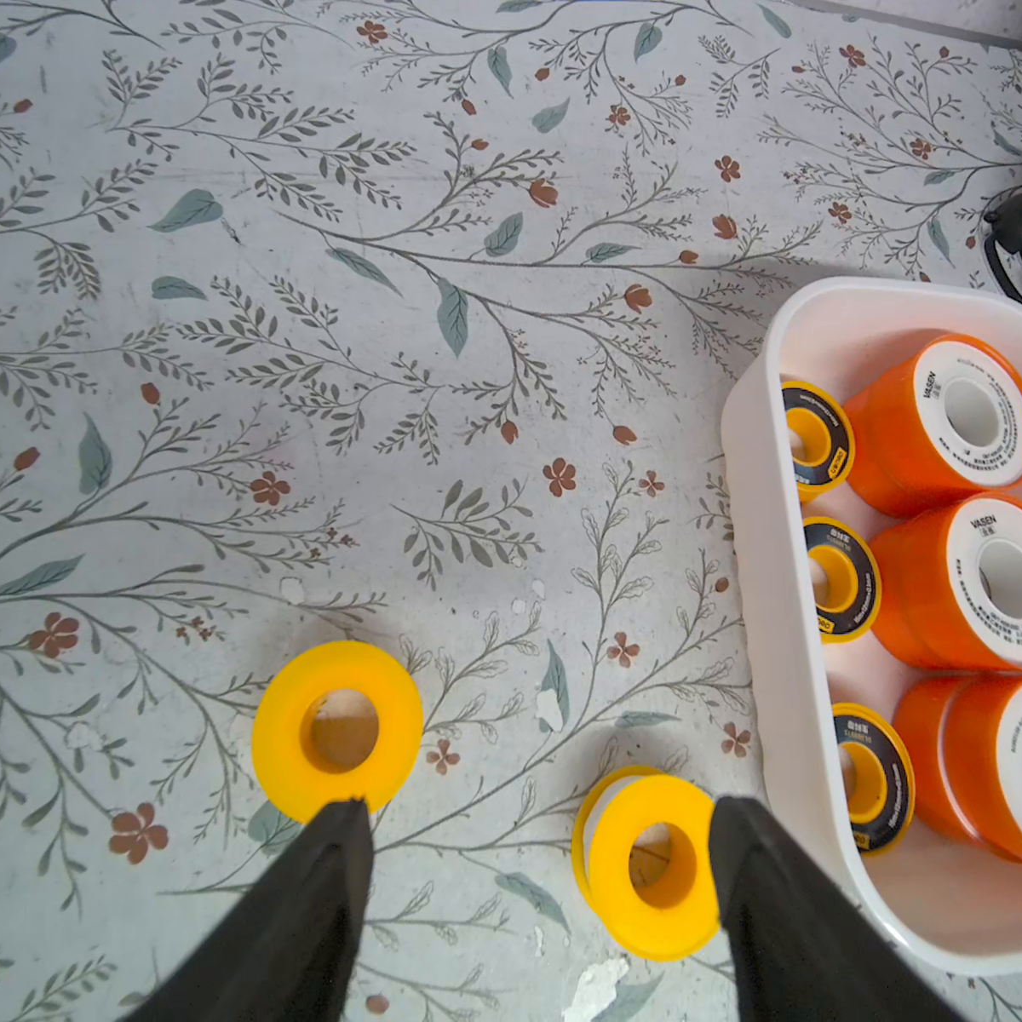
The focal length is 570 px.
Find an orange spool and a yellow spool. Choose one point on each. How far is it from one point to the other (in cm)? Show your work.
Orange spool: pixel (944, 420), depth ≈ 25.7 cm
Yellow spool: pixel (302, 782), depth ≈ 19.8 cm
Difference in the image plane ≈ 29.0 cm
Depth difference = 25.7 - 19.8 = 5.9 cm
Total distance = sqrt(difference in the image plane^2 + depth difference^2) = sqrt(29.0^2 + 5.9^2) = 29.6 cm
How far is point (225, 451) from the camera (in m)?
0.24
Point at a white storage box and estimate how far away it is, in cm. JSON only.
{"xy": [984, 917], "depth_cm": 21.1}
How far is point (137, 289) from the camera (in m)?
0.25
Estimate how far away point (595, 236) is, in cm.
30.4
